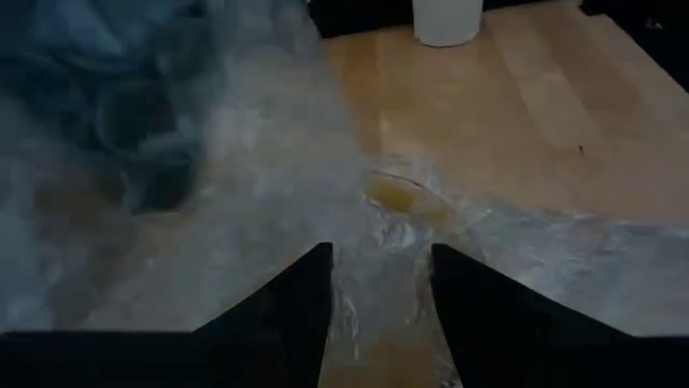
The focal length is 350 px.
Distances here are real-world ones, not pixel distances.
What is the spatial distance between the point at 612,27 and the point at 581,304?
312 millimetres

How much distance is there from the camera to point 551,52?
34.3cm

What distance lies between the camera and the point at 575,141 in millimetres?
263

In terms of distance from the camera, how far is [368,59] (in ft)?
1.335

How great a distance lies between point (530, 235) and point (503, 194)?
0.036 metres

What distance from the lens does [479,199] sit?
0.249 metres

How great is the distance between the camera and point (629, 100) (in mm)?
278

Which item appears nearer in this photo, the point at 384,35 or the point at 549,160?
the point at 549,160

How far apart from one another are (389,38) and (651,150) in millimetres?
297

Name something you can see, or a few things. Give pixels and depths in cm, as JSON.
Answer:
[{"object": "mug", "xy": [448, 18], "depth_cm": 36.6}]

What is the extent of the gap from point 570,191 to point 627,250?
0.167 ft

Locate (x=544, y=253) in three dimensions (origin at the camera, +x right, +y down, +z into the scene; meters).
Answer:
(0.120, 0.034, 0.211)

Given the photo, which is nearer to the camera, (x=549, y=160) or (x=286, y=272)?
(x=286, y=272)

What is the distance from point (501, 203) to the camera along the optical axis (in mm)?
242

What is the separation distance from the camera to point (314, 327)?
3.04 inches

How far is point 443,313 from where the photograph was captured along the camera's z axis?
0.094 m

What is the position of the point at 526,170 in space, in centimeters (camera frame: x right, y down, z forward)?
(13.2, -2.0, 25.5)

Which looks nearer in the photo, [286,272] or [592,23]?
[286,272]
